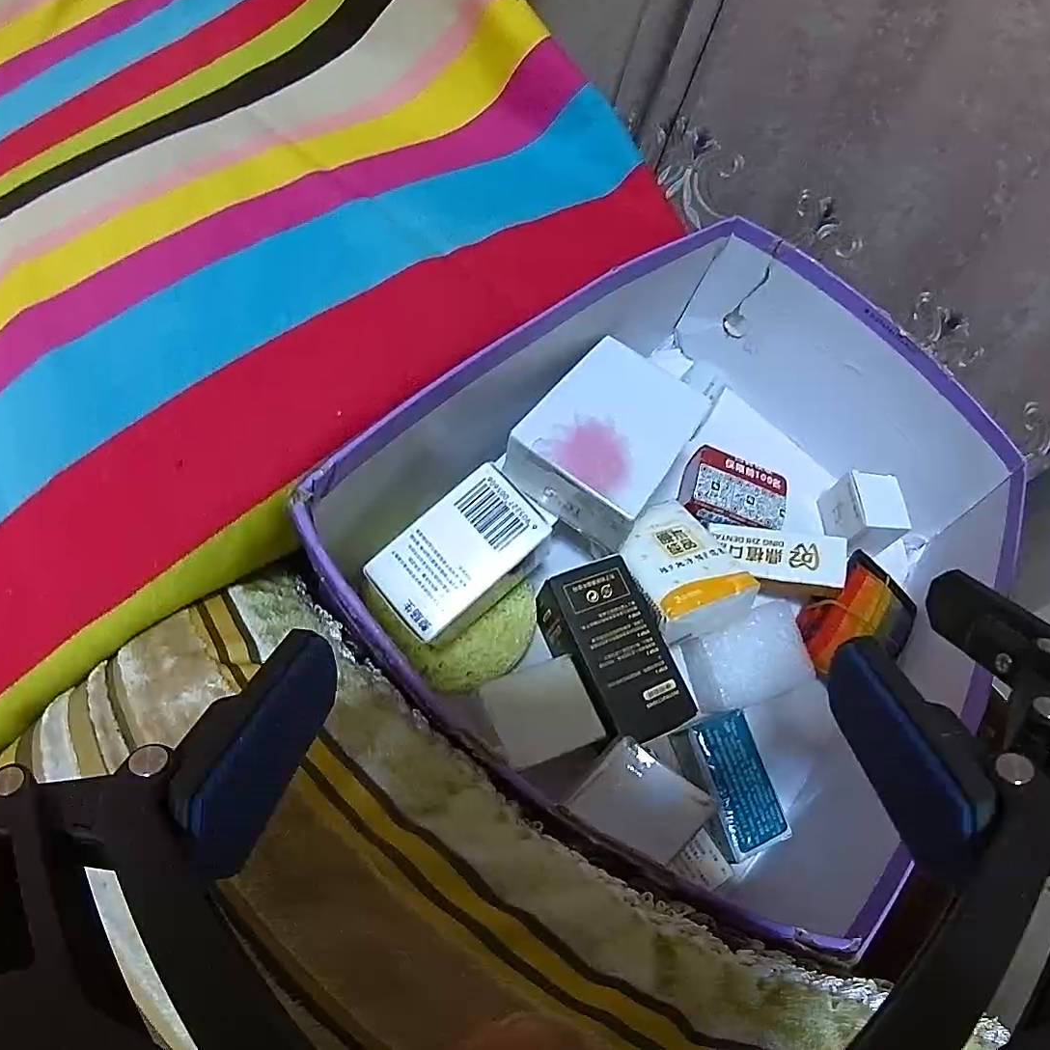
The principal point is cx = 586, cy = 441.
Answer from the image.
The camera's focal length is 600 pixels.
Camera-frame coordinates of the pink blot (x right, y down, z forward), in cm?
0.6, -0.6, 26.3
